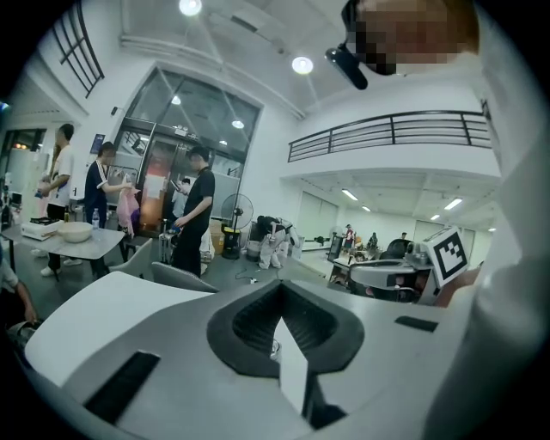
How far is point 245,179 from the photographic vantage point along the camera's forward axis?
3.621 metres

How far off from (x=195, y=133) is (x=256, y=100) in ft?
7.519

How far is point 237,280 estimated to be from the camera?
7.014 ft

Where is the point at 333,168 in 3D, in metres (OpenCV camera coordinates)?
(1.345, -1.222, 2.888)

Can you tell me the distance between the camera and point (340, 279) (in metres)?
2.366

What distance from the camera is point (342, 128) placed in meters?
2.837

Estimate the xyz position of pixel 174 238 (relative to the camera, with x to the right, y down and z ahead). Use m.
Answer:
(-1.782, 0.338, 1.892)

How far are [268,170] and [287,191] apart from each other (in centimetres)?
94.8

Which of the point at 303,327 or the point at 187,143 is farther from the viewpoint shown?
the point at 187,143

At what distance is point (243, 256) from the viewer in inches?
129.91

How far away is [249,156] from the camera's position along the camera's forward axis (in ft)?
11.853

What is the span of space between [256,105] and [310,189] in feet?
11.975

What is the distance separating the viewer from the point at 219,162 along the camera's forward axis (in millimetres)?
3486

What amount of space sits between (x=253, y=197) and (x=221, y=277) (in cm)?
240.7

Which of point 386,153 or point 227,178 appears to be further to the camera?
point 227,178

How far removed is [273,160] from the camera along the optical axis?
3.990 metres

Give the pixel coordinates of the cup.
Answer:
[271,349]

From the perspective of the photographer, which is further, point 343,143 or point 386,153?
point 343,143
